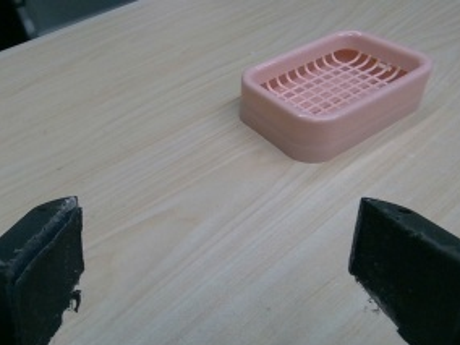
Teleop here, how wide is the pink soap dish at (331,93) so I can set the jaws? The span of the pink soap dish at (331,93) from edge to edge is 12.9 centimetres.
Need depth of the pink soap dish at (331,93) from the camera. The camera's distance to the pink soap dish at (331,93) comes out to 26.4 centimetres.
